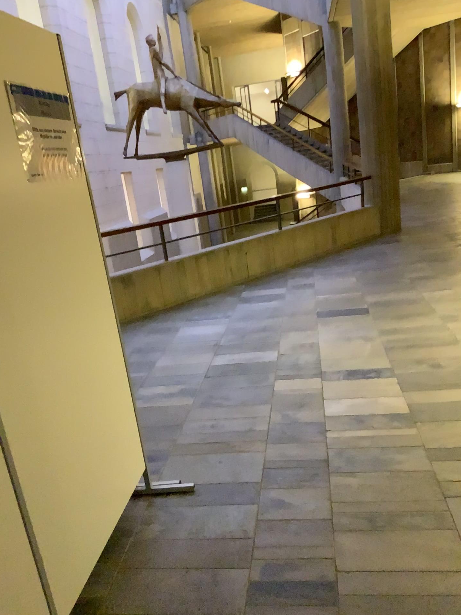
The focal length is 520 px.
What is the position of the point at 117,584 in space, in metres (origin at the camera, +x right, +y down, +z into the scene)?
(-0.41, 0.99, 1.86)

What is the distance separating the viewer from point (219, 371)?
367cm

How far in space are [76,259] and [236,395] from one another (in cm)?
168

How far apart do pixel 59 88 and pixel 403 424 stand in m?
2.18

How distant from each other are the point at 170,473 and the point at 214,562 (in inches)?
25.0

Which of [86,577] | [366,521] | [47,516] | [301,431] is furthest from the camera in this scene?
[301,431]

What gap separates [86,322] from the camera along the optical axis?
1.91 metres

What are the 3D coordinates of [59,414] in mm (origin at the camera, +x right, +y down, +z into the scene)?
(-542, 340, 1638)

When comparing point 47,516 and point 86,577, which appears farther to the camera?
point 86,577

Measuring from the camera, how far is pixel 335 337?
3.96 metres

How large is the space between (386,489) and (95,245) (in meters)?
1.57

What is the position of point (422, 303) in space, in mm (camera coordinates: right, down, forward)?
(1656, -35, 4446)

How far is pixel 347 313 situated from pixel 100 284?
9.34 feet

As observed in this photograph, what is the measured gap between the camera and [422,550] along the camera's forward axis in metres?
1.83

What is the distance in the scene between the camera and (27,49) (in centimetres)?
164

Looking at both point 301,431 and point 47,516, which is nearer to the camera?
point 47,516

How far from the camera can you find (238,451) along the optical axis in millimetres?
2632

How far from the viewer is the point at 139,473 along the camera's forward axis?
89.9 inches

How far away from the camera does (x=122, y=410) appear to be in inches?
85.3

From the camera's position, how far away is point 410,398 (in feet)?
9.53

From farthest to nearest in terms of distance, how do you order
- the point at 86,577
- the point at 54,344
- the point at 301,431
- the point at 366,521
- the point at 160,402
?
the point at 160,402 → the point at 301,431 → the point at 366,521 → the point at 86,577 → the point at 54,344

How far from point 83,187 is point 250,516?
1478 millimetres

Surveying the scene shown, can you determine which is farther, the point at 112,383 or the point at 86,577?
the point at 112,383
